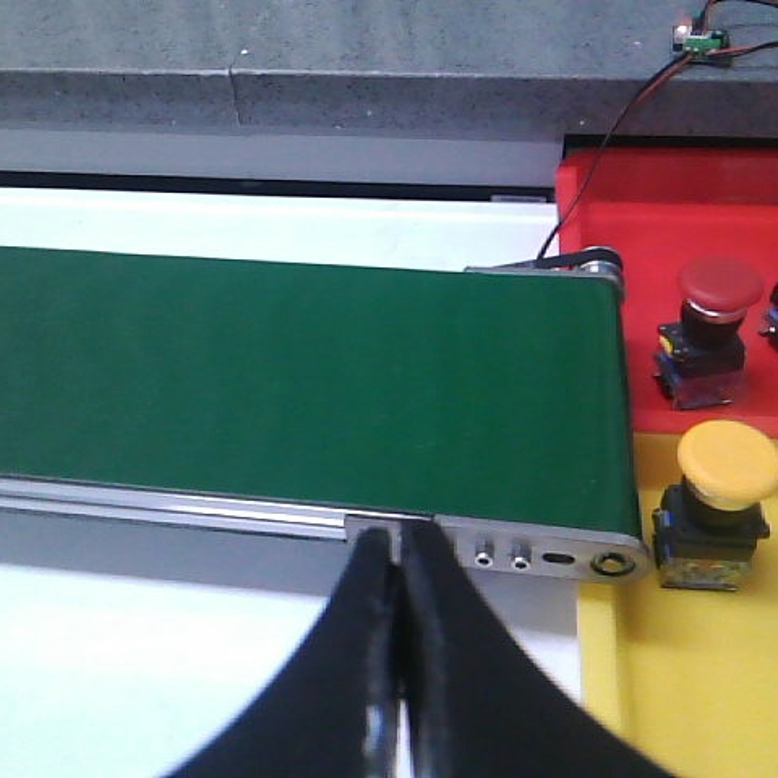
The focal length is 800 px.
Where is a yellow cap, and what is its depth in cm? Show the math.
Position in the image: (730, 461)
Endpoints: (704, 423), (758, 501)
Span in pixels = √((758 − 704)² + (501 − 423)²) = 95 px
Physical span ≈ 3.6 cm
Depth = focal length × physical span ÷ span in pixels = 800 × 3.6 ÷ 95 = 30.3 cm
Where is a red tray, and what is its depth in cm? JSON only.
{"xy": [668, 206], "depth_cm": 55.4}
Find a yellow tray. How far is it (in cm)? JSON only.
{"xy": [726, 684], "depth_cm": 32.1}
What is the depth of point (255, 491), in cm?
31.7
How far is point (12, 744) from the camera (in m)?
0.32
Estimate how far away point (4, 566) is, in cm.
38.3
